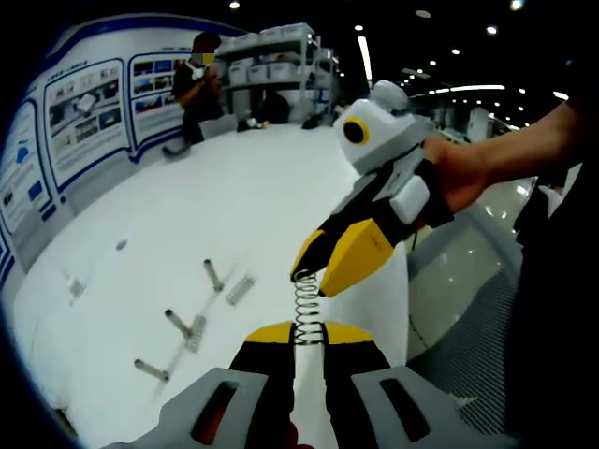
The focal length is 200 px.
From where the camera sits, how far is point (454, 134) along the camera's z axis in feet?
13.211

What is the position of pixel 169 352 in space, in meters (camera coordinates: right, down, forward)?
(-0.172, 0.159, 0.177)

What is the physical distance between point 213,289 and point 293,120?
2291mm

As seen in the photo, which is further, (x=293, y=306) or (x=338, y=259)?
(x=293, y=306)

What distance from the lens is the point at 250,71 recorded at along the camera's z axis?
6.191 feet

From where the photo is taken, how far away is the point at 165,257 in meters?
0.310

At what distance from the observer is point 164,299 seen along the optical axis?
0.239 m

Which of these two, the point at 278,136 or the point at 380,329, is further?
the point at 278,136

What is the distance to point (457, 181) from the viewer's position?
5.86 inches

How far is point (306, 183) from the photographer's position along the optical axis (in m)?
0.560

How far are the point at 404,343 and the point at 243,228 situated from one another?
0.346 metres

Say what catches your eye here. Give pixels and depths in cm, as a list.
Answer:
- table (206,196): 49.5 cm

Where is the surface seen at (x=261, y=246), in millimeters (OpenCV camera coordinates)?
(-73, 30, 347)

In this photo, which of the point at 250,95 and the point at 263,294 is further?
the point at 250,95

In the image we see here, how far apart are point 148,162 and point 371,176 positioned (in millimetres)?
2414

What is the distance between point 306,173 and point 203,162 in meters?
0.478

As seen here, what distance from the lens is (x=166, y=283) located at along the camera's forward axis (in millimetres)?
264

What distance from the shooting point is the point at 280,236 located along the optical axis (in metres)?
0.372
